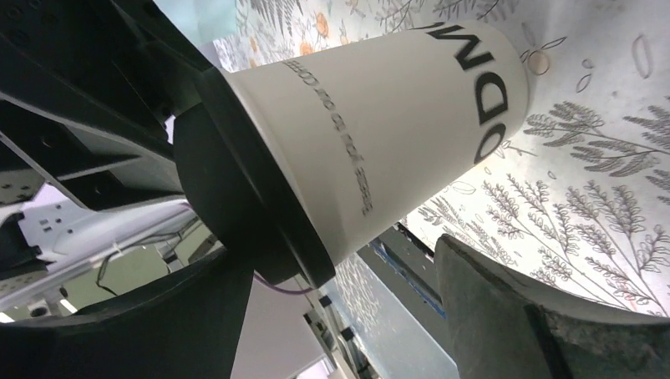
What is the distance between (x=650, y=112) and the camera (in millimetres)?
111

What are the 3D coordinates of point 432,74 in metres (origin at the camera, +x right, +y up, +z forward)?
(0.034, 0.040, 0.124)

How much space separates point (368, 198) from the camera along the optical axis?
114 mm

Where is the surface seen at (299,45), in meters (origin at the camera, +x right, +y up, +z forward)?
(-0.033, 0.134, 0.339)

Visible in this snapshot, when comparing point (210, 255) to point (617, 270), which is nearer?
point (210, 255)

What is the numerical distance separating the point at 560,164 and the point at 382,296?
347 millimetres

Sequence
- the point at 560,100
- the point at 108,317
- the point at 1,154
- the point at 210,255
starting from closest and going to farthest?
the point at 108,317
the point at 210,255
the point at 560,100
the point at 1,154

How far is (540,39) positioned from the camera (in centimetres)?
13.2

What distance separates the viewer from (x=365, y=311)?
59.1cm

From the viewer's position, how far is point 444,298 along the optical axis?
0.132m

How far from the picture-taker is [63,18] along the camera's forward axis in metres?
0.162

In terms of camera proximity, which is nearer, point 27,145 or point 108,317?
point 108,317

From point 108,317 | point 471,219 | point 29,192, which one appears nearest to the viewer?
point 108,317

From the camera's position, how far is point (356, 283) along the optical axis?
0.558 meters

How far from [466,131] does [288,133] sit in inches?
2.68

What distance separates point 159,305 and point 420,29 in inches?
5.22

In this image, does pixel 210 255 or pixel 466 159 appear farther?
pixel 466 159

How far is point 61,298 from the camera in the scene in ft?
2.779

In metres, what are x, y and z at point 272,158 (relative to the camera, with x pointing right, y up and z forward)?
(-0.016, 0.008, 0.097)

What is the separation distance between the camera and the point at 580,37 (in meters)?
0.120

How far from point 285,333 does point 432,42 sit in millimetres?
2381

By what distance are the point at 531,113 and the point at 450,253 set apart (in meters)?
0.075

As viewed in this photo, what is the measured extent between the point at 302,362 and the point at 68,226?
205.9 centimetres
